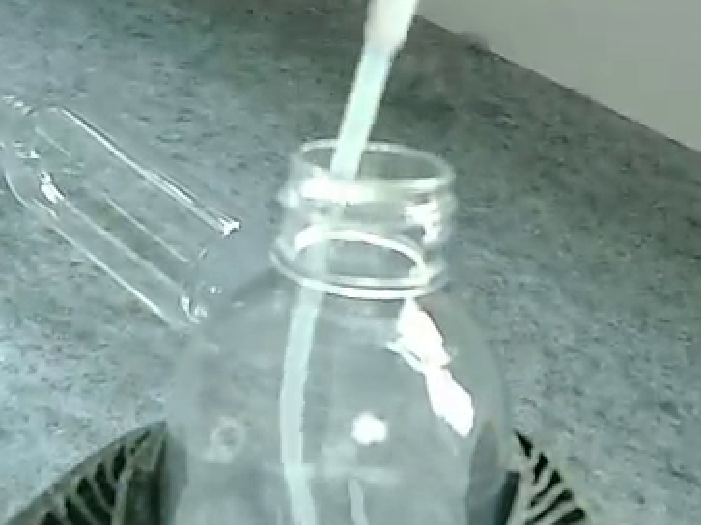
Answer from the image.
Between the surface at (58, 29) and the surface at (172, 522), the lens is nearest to the surface at (172, 522).
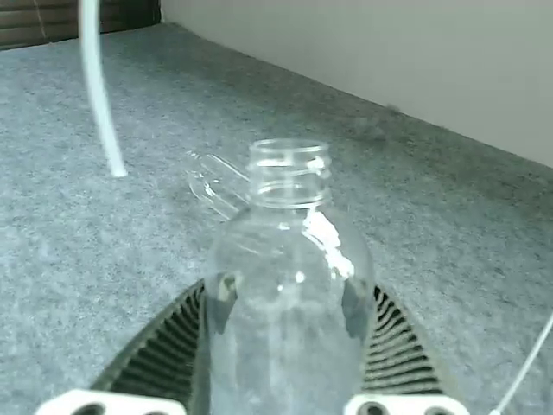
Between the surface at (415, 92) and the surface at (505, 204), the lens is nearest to the surface at (505, 204).
